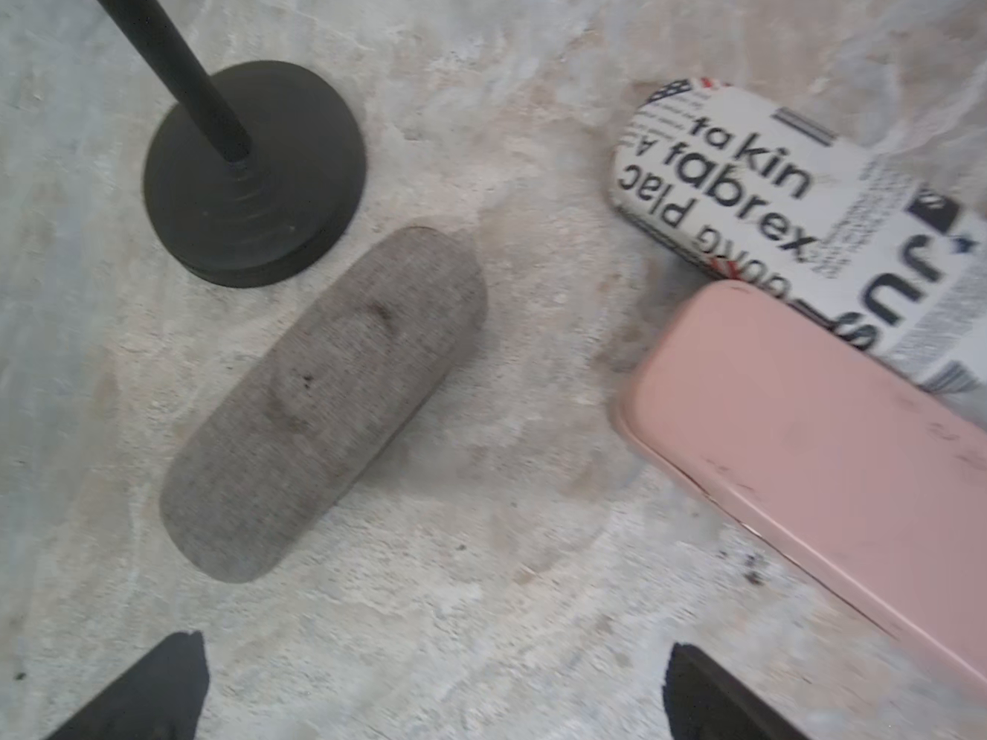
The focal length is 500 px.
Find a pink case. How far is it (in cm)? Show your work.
Pixel: (974, 556)
Edge pixels: (839, 595), (958, 416)
Size in the image = sqrt((958 - 839)^2 + (595 - 416)^2) = 215 px
Physical size ≈ 6.9 cm
Depth = focal length * physical size / size in the image = 500 * 6.9 / 215 = 16.0 cm
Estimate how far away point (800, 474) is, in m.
0.169
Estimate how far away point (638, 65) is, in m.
0.245
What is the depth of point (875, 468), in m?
0.167
